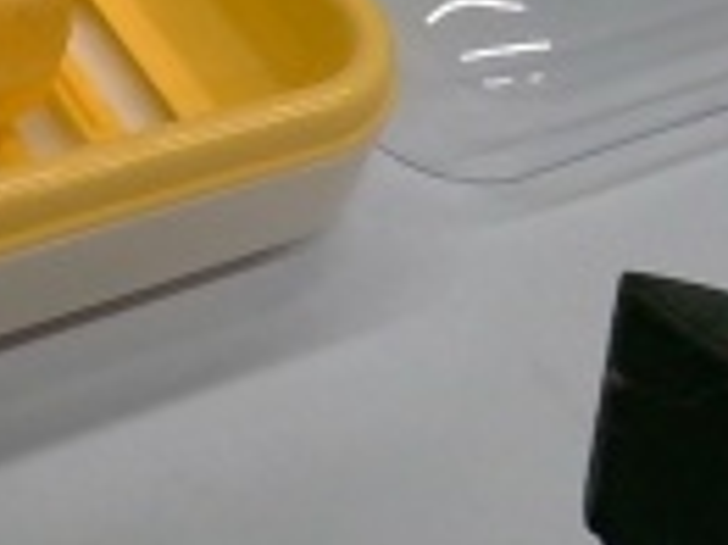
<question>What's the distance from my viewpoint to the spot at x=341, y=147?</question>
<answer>roughly 17.9 centimetres</answer>
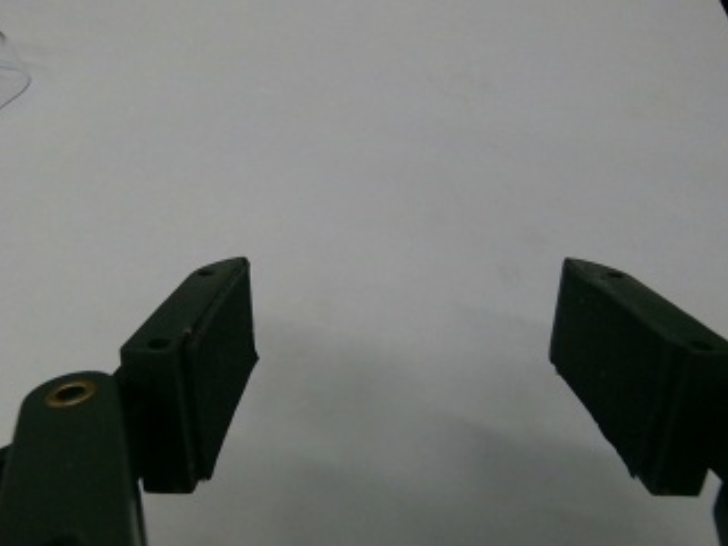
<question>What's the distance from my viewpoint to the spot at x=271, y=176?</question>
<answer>roughly 18.4 centimetres</answer>
